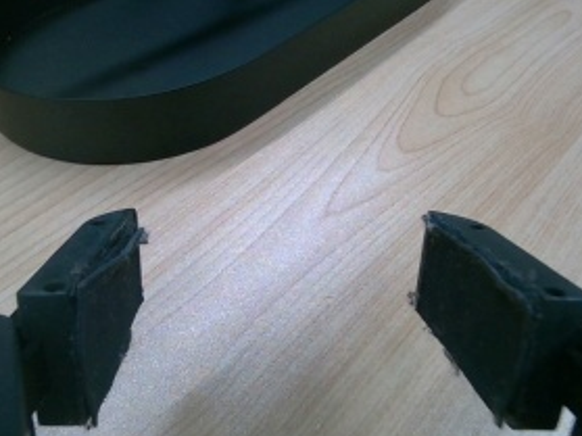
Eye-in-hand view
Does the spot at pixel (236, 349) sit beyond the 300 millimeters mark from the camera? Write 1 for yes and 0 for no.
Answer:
0
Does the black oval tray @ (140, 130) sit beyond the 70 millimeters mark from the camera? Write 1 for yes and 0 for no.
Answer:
1
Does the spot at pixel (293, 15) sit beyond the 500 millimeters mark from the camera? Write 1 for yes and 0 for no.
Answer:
0
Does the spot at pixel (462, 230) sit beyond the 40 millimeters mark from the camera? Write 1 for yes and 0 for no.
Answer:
1
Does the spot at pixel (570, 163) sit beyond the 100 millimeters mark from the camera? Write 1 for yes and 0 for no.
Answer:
1
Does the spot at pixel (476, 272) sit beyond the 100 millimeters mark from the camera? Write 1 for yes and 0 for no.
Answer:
0
